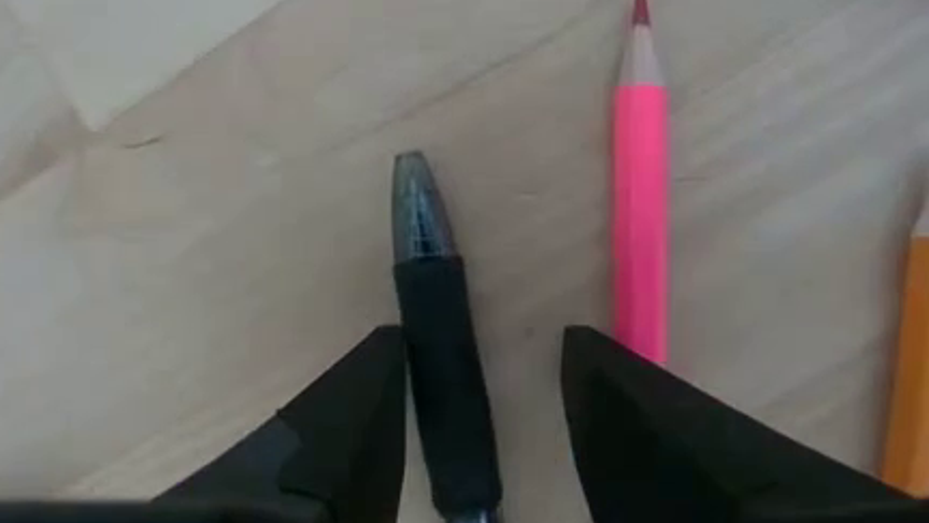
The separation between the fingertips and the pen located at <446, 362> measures 0.4 inches.
